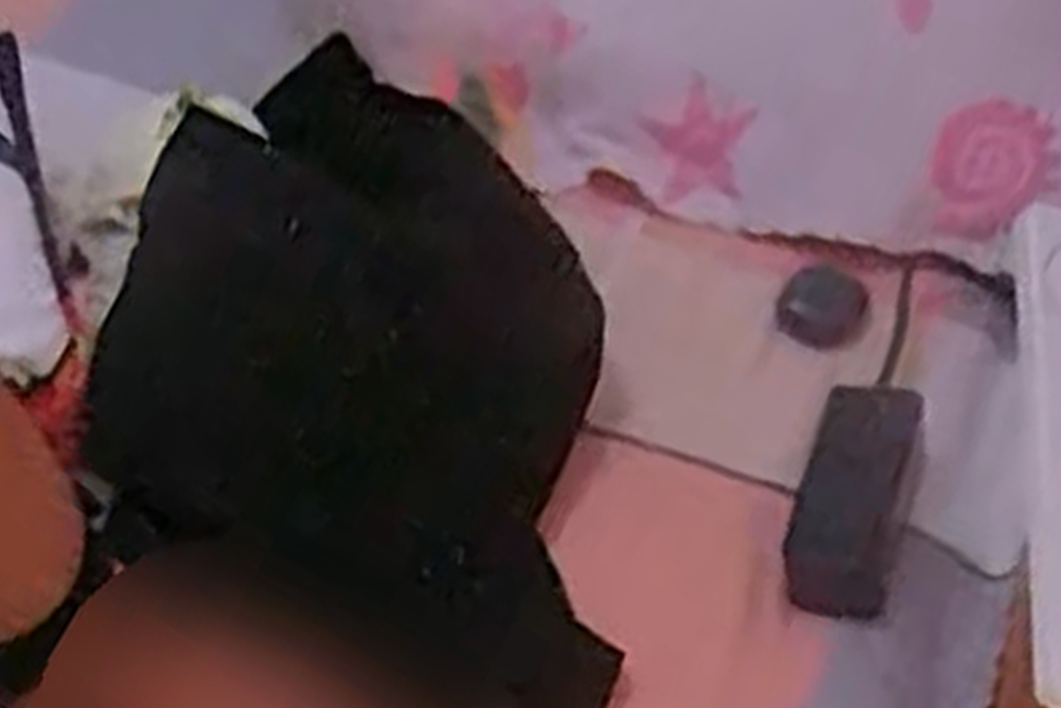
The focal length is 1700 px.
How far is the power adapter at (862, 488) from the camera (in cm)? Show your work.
Opposite edges: (876, 384), (823, 617)
Real span ≈ 13.3 cm
Span in pixels = √((876 − 823)² + (617 − 384)²) = 239 px
Distance = focal length × real span / span in pixels = 1700 × 13.3 / 239 = 94.6 cm
